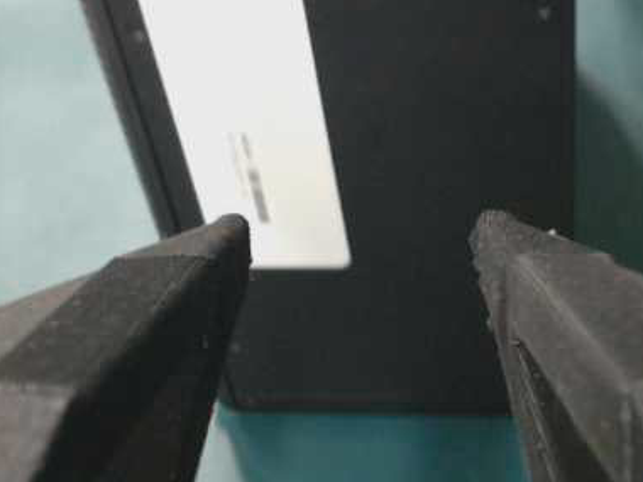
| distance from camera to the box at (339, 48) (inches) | 10.6 |
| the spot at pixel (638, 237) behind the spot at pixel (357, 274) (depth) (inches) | 3.7 |
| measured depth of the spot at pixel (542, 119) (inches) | 10.9 |
